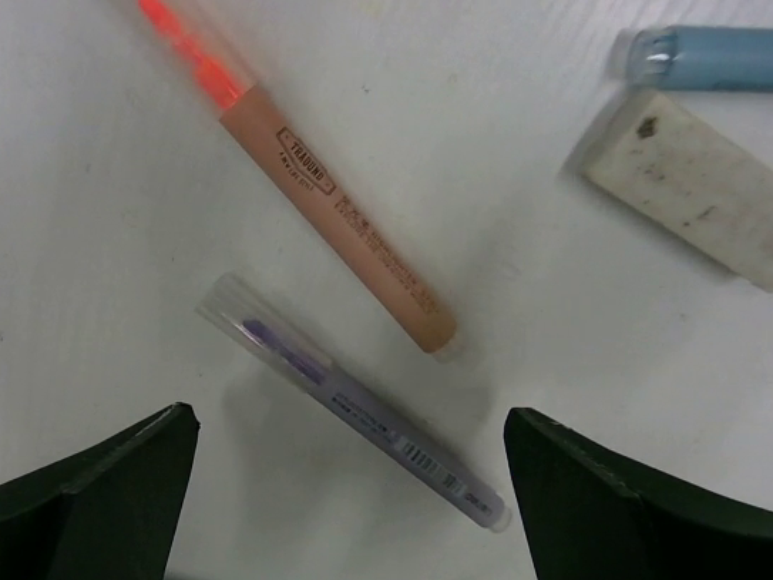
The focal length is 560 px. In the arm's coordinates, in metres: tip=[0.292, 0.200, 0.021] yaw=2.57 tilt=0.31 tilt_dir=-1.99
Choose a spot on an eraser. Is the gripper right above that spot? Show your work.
Eraser: at (659, 157)
Going straight down, the gripper lands at: (349, 389)
Error right in the image ≈ 0.064 m
Error up in the image ≈ 0.066 m
Image right, in the arm's axes = (cos(yaw), sin(yaw)) = (cos(2.57), sin(2.57)) = (-0.841, 0.541)
Image up, in the arm's axes = (-sin(yaw), cos(yaw)) = (-0.541, -0.841)
Move = error right * image right + error up * image up = 0.064 * (-0.841, 0.541) + 0.066 * (-0.541, -0.841) = (-0.090, -0.021) m
New position = tip + move = (0.292, 0.200) + (-0.090, -0.021) = (0.202, 0.179) m
Distance to move = sqrt((-0.090)^2 + (-0.021)^2) = 0.092 m
Lined up (within 0.02 m)? 0.092 >= 0.02, so no
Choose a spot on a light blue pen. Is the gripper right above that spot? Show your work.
Light blue pen: at (675, 57)
Going straight down, the gripper lands at: (349, 389)
Error right in the image ≈ 0.065 m
Error up in the image ≈ 0.084 m
Image right, in the arm's axes = (cos(yaw), sin(yaw)) = (cos(2.57), sin(2.57)) = (-0.841, 0.541)
Image up, in the arm's axes = (-sin(yaw), cos(yaw)) = (-0.541, -0.841)
Move = error right * image right + error up * image up = 0.065 * (-0.841, 0.541) + 0.084 * (-0.541, -0.841) = (-0.100, -0.035) m
New position = tip + move = (0.292, 0.200) + (-0.100, -0.035) = (0.192, 0.165) m
Distance to move = sqrt((-0.100)^2 + (-0.035)^2) = 0.106 m
Lined up (within 0.02 m)? 0.106 >= 0.02, so no
